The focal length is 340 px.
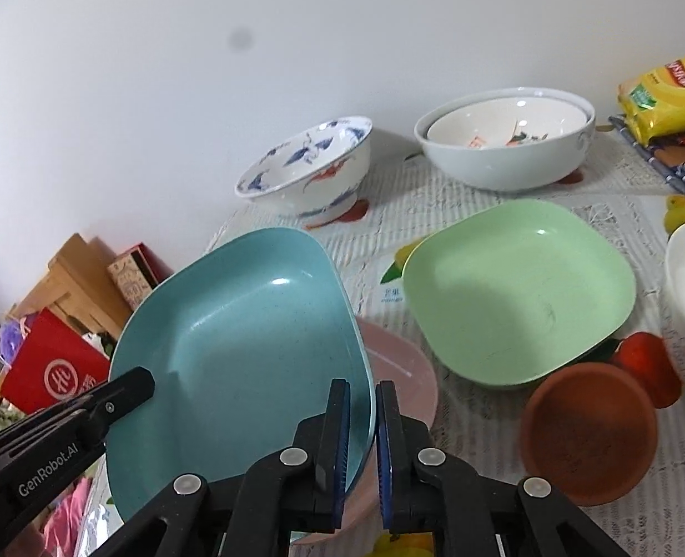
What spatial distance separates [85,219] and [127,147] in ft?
0.966

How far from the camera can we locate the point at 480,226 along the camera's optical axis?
0.252 metres

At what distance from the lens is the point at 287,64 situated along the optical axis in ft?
1.312

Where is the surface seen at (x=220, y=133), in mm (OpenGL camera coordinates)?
(-196, 233, -489)

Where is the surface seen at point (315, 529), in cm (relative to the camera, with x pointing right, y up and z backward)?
(-0.7, -5.5, -6.1)

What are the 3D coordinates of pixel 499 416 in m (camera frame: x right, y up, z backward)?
(0.087, -0.076, -0.165)

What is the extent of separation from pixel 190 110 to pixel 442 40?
0.388 m

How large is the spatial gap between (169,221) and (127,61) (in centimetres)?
34.2

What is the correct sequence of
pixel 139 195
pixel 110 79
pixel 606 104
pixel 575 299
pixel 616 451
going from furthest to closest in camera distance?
pixel 139 195, pixel 110 79, pixel 606 104, pixel 575 299, pixel 616 451

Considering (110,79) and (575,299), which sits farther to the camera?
(110,79)

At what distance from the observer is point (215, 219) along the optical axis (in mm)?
611

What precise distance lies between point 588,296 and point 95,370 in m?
0.854

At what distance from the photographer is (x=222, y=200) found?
1.896ft

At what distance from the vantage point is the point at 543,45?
0.302 meters

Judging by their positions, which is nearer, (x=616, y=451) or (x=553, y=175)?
(x=616, y=451)

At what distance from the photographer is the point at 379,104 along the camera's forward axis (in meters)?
0.419

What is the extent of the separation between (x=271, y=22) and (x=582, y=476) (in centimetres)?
54.3

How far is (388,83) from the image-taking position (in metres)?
0.397

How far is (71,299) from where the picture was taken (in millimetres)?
757

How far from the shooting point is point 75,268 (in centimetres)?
64.7

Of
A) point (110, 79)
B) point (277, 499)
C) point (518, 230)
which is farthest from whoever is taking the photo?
point (110, 79)

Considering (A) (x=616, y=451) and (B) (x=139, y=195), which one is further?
(B) (x=139, y=195)

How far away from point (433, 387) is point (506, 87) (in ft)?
1.310
